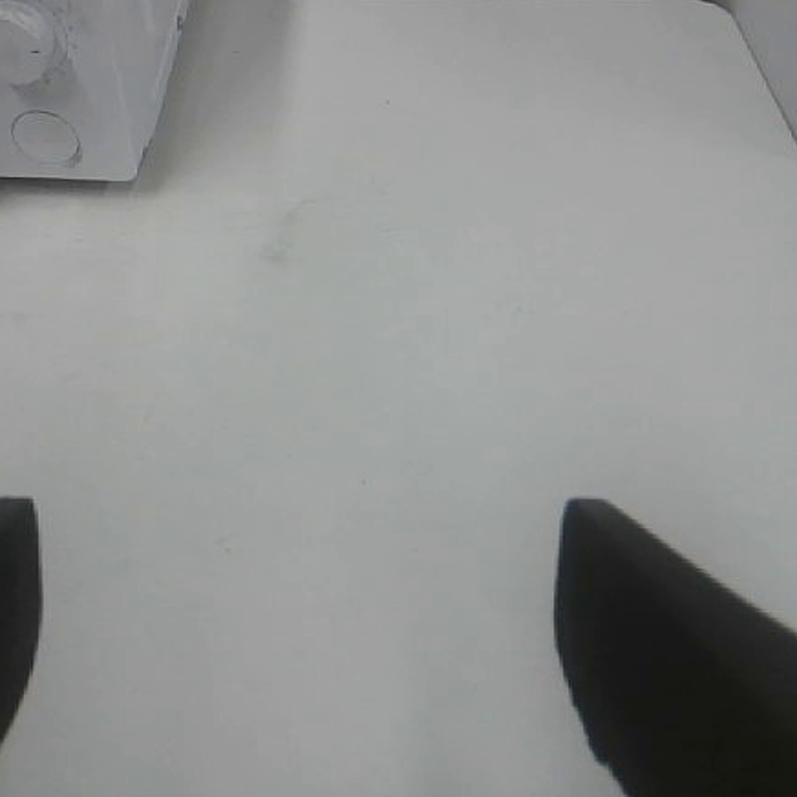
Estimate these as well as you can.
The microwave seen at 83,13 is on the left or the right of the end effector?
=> left
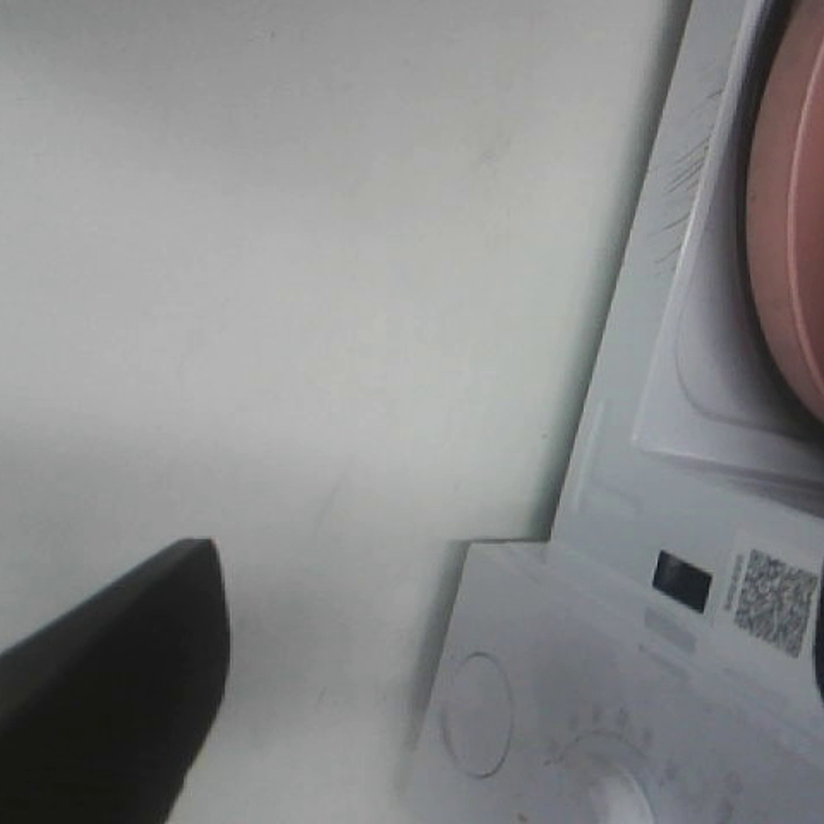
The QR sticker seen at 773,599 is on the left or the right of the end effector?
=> right
